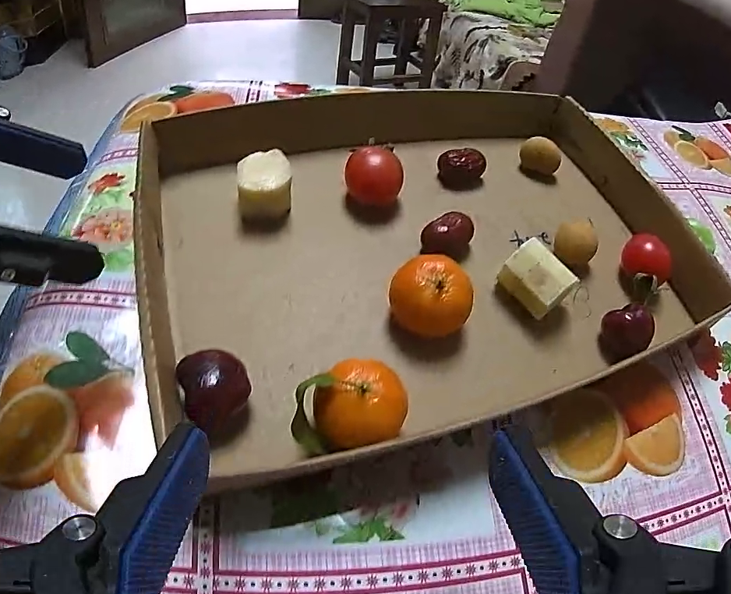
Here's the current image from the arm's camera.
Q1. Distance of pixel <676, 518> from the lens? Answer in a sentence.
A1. The estimated depth of pixel <676, 518> from the camera is 16.8cm.

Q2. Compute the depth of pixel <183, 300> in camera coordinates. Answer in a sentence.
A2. Relative to the camera, pixel <183, 300> sits at a depth of 20.9cm.

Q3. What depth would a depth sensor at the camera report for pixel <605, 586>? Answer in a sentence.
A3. The distance from the camera to pixel <605, 586> is 6.1cm.

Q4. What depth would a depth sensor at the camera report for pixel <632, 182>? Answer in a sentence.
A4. Measured from the camera, pixel <632, 182> is 28.0cm away.

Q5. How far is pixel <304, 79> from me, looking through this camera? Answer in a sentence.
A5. Pixel <304, 79> appears at a camera distance of 206.9cm.

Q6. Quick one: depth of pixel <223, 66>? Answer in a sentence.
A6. From the viewpoint of this photo, pixel <223, 66> is 214.1cm away.

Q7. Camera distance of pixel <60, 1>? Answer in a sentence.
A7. The scene depth at pixel <60, 1> is 217.3cm.

